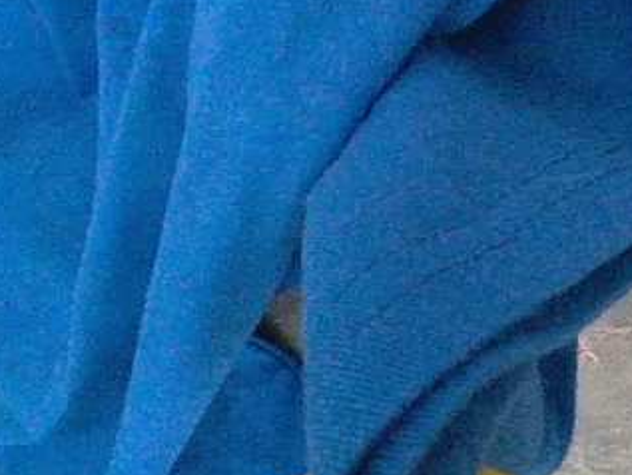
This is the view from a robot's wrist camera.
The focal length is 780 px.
Relative to the spot at pixel (x=429, y=18), the spot at pixel (x=114, y=226) is further back by 5.4 cm.
The spot at pixel (x=4, y=254) and the spot at pixel (x=254, y=422) are 7.1 cm apart.
The z-distance from the camera to the spot at pixel (x=453, y=384) is 6.7 cm.
Of the spot at pixel (x=254, y=422) and the spot at pixel (x=367, y=100), the camera is farther from the spot at pixel (x=254, y=422).
In this image, the depth of the spot at pixel (x=4, y=254) is roughly 19.4 cm.
The depth of the spot at pixel (x=50, y=296) is 18.5 cm.
The straight-line distance between the spot at pixel (x=114, y=226) and the spot at pixel (x=367, y=100) is 7.2 cm.
